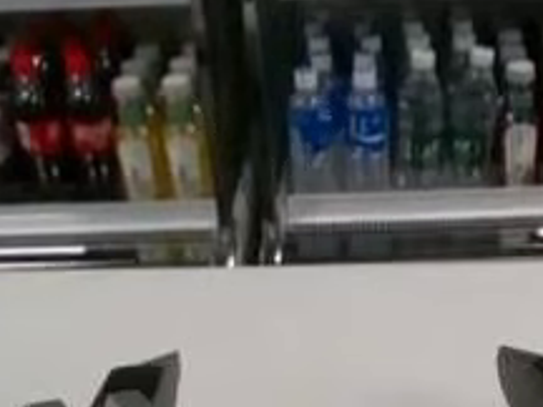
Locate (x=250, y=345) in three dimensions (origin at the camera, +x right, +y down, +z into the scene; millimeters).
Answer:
(-8, 54, 315)

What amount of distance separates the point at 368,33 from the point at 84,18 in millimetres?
437

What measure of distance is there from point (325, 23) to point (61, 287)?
1019mm

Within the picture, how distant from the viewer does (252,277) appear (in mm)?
352

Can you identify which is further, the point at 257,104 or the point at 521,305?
the point at 257,104

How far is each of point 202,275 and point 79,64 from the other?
0.892 m

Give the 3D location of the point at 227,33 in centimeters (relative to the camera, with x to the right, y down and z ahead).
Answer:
(-5.1, -20.8, 104.8)

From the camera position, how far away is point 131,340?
1.063 ft

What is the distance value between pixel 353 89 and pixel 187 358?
892 millimetres

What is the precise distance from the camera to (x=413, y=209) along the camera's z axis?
1155 mm

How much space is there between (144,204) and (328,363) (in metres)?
0.938

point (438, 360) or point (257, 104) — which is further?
point (257, 104)

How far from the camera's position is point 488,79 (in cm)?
113.1

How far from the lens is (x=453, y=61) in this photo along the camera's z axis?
1.152 m

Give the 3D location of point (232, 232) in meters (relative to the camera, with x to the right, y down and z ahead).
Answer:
(-0.052, 0.042, 1.185)

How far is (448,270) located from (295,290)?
2.60 inches

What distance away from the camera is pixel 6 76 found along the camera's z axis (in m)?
1.259

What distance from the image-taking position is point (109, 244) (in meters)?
1.199

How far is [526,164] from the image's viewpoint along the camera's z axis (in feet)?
3.830

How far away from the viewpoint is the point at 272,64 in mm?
1146

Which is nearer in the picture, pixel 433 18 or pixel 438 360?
pixel 438 360
